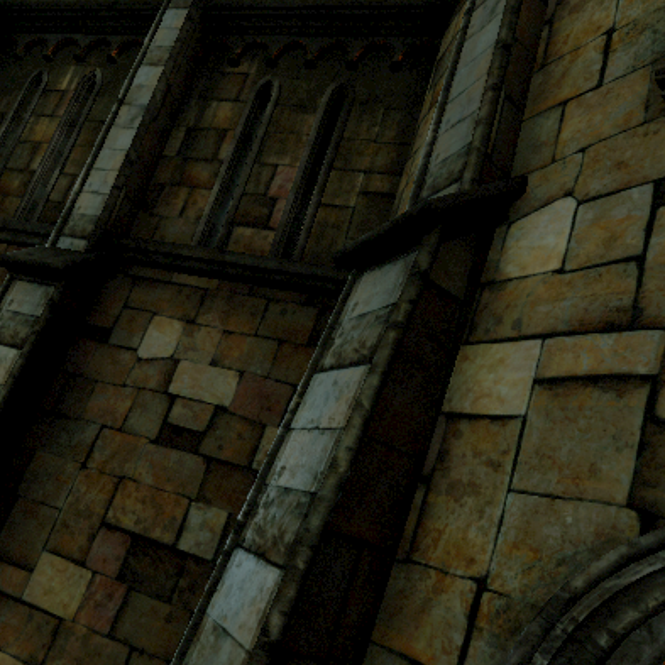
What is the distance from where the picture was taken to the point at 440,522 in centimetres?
277

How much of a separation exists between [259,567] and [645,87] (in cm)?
345

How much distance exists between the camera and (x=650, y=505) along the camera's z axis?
2159 millimetres

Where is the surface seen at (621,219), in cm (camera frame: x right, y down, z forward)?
(151, -58, 299)

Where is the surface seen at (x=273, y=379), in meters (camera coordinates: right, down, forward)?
(-0.59, 0.48, 5.26)

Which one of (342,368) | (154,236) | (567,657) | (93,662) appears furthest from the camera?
(154,236)

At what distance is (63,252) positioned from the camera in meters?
5.91

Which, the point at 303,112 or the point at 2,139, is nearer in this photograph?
the point at 303,112

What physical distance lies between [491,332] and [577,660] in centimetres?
175

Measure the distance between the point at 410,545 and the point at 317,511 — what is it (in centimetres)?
63

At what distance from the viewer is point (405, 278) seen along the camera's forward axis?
10.6ft

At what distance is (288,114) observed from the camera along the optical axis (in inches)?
267

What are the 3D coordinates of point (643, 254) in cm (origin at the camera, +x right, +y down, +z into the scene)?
(152, -37, 277)

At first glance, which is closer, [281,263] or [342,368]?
[342,368]

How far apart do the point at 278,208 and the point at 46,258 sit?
2.54 metres

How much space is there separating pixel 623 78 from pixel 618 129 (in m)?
0.39

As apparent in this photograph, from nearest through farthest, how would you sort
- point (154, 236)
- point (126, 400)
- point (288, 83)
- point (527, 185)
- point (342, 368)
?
point (342, 368), point (527, 185), point (126, 400), point (154, 236), point (288, 83)

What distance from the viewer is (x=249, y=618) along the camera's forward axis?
2.54 meters

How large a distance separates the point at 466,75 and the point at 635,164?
5.57 feet

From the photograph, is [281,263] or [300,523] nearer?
[300,523]

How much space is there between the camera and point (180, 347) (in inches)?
222

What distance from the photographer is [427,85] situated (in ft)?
21.4

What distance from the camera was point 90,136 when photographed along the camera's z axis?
24.2 ft
